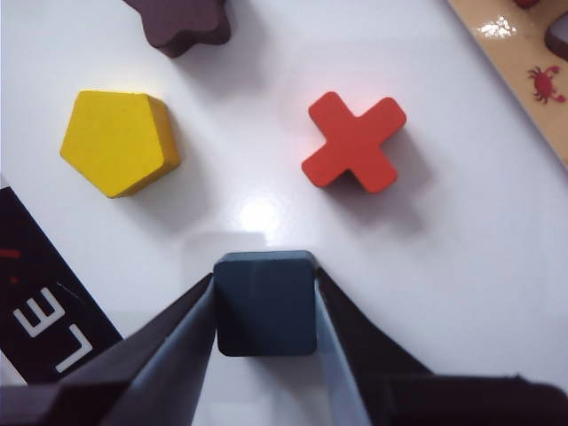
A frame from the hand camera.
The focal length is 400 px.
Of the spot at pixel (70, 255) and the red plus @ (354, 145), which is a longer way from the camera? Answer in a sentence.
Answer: I'd go with the spot at pixel (70, 255).
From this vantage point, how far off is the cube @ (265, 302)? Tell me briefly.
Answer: Maybe 11.7 centimetres.
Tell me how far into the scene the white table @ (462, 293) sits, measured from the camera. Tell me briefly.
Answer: 13.5 centimetres or so.
